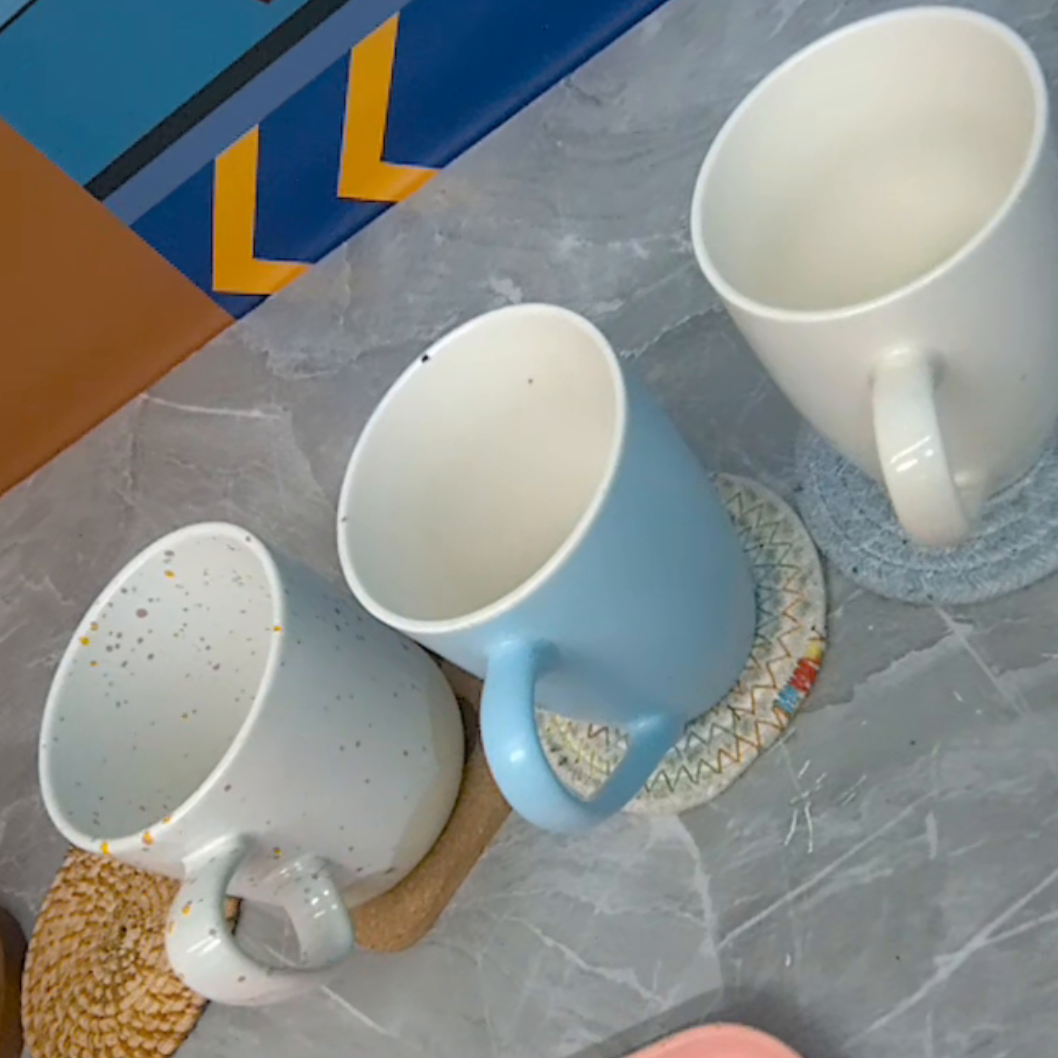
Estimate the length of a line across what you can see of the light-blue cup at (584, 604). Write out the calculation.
Physical size ≈ 11.7 cm
Edges: (407, 369), (680, 732)
Size in pixels = √((680 - 407)² + (732 - 369)²) = 454 px
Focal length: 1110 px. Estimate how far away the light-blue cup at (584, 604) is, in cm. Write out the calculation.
Distance from the camera = focal length · physical size / size in pixels = 1110 · 11.7 / 454 = 28.6 cm
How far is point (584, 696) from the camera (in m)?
0.28
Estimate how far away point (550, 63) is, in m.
0.53
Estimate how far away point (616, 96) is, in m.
0.48
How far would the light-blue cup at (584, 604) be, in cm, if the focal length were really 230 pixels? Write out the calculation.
Distance from the camera = focal length · physical size / size in pixels = 230 · 11.7 / 454 = 5.9 cm
